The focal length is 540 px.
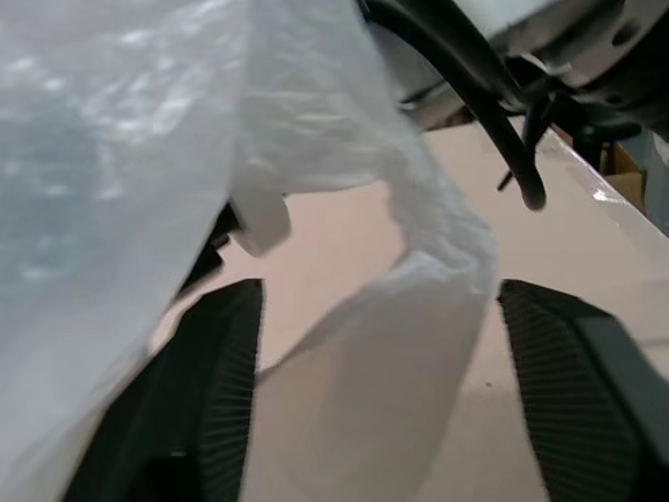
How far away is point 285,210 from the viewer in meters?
0.115

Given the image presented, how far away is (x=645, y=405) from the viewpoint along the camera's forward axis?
0.205 ft

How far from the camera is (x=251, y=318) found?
9.5 cm

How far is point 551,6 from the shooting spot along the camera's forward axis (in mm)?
116

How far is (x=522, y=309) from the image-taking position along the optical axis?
95 mm

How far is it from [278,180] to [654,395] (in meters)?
0.073

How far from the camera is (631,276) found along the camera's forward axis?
11.05 inches

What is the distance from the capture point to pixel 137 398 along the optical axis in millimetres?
65

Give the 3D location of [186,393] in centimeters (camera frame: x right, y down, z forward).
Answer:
(-1.8, 1.7, 6.4)

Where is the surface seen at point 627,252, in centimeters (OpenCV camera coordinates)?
(16.3, 0.1, 29.7)

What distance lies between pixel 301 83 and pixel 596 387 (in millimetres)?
70

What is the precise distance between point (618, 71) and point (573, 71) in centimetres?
1.2

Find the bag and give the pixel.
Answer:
[394, 372]

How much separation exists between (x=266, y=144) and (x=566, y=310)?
2.37 inches

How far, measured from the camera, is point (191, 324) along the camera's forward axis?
0.258ft
